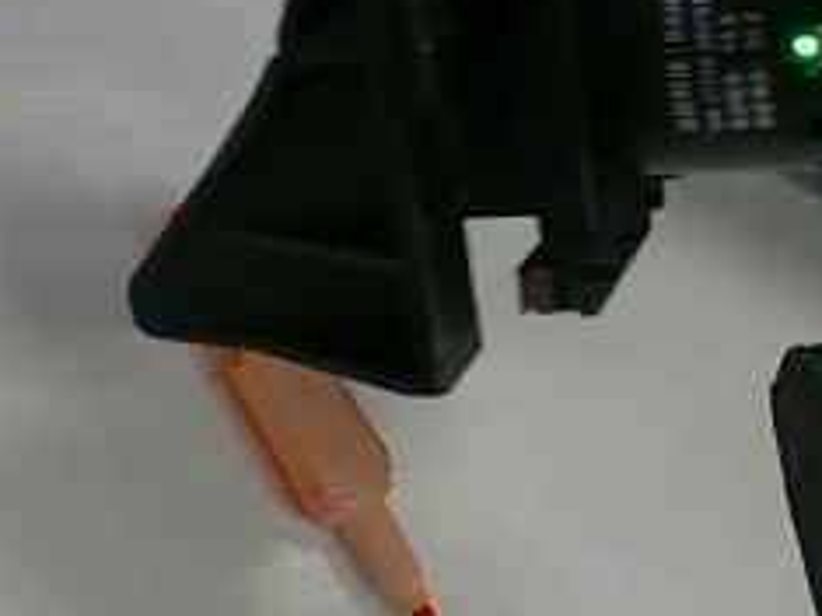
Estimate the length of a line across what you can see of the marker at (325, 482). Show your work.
Actual size ≈ 2.8 cm
Endpoints: (287, 506), (385, 445)
Size in pixels = sqrt((385 - 287)^2 + (506 - 445)^2) = 115 px
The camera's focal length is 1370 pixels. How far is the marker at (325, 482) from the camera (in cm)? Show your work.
Depth = focal length * actual size / size in pixels = 1370 * 2.8 / 115 = 33.4 cm
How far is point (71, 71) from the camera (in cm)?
35.4
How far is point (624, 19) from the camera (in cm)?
23.4
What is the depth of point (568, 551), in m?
0.355
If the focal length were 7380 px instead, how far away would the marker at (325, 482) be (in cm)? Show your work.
Depth = focal length * actual size / size in pixels = 7380 * 2.8 / 115 = 179.7 cm
